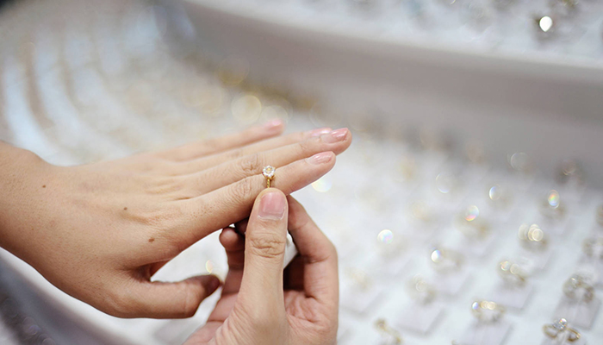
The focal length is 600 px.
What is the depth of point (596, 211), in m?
0.385
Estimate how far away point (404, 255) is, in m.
0.381
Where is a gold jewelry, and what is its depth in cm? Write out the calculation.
Location: (561, 329)
Edges: (543, 326), (581, 335)
Apparent size = sqrt((581 - 543)**2 + (335 - 326)**2) = 39 px
Actual size ~ 2.0 cm
Depth = focal length * actual size / apparent size = 600 * 2.0 / 39 = 30.8 cm
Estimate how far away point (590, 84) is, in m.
0.371
